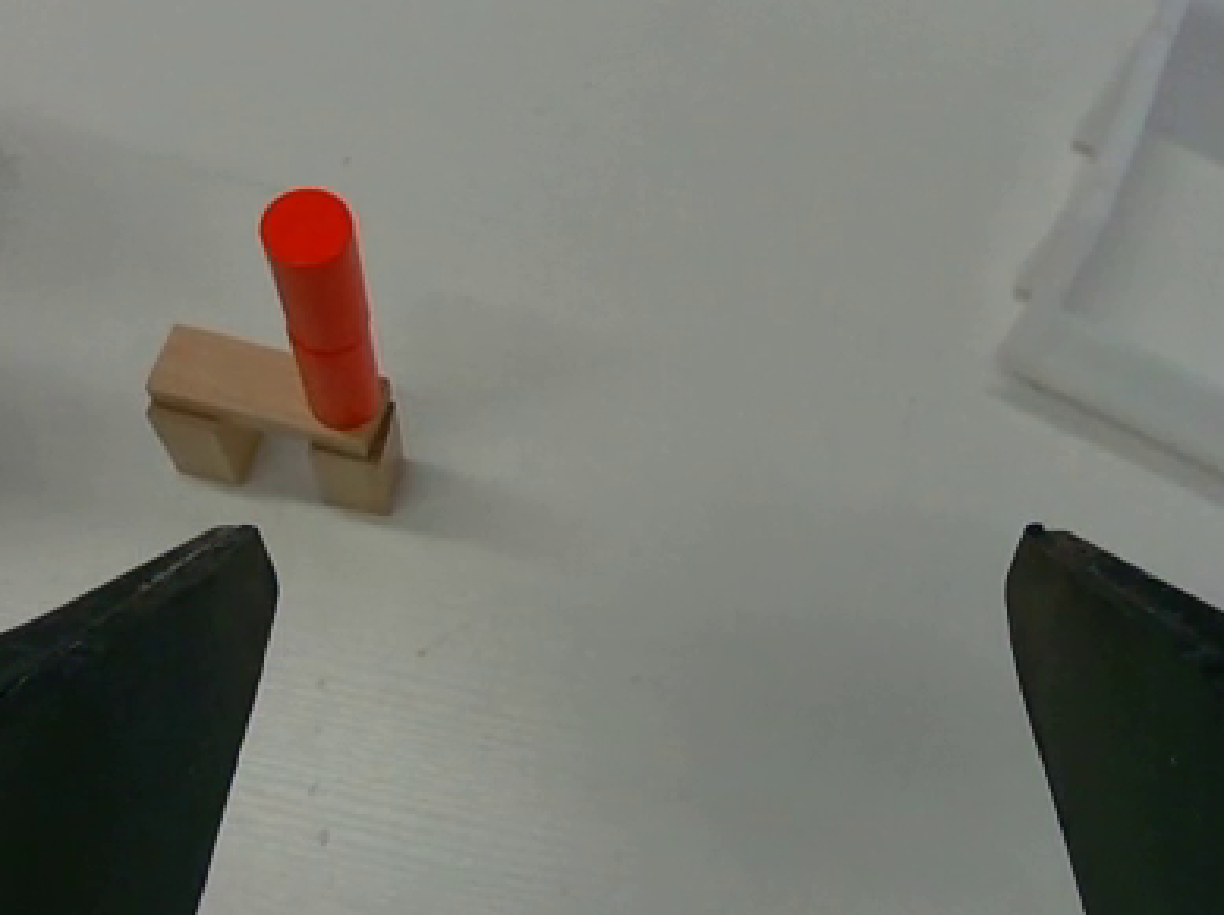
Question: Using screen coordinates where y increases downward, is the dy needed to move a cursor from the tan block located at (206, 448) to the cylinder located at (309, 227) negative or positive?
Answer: negative

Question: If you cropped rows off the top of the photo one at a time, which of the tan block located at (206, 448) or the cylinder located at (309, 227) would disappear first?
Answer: the cylinder

